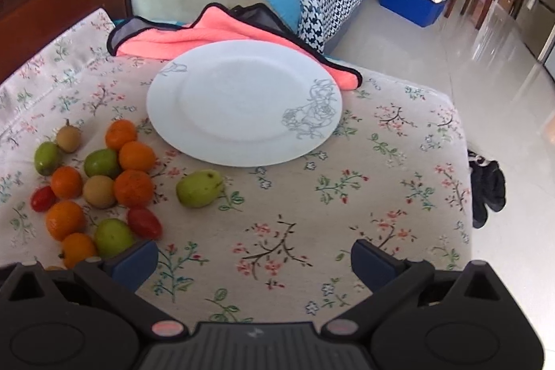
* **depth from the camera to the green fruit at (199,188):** 21.7cm.
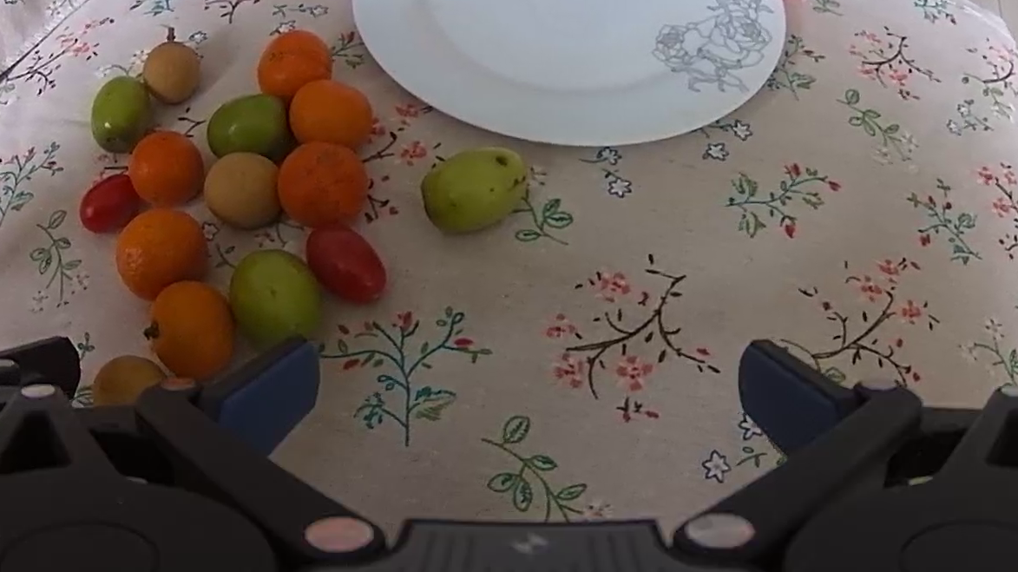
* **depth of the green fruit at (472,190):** 21.1cm.
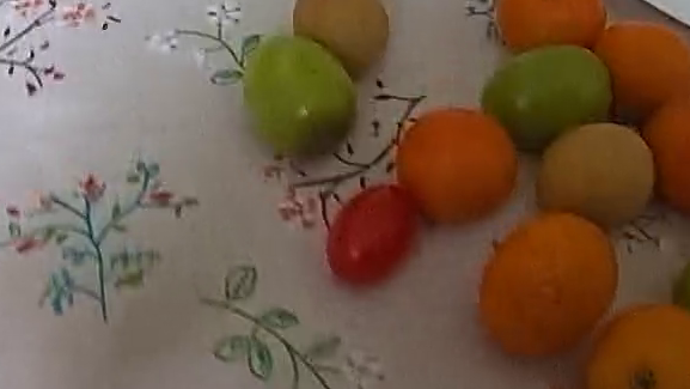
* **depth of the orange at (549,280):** 18.7cm.
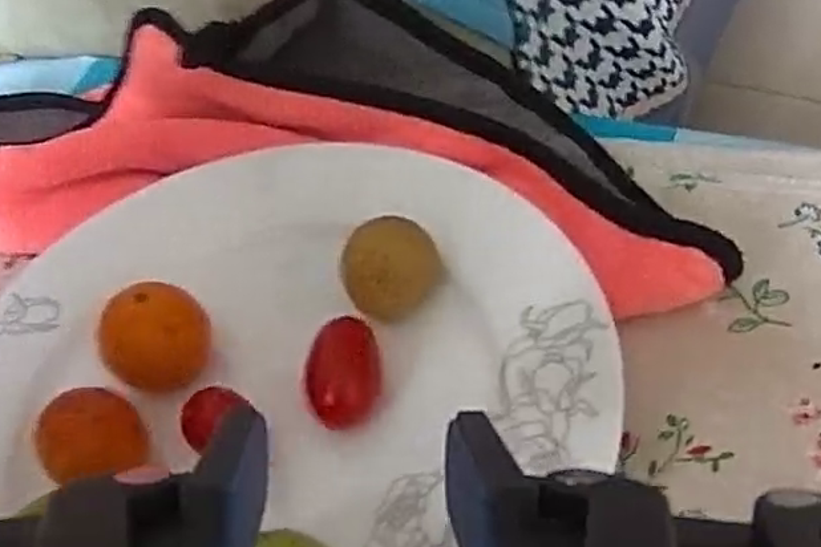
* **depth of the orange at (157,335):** 27.4cm.
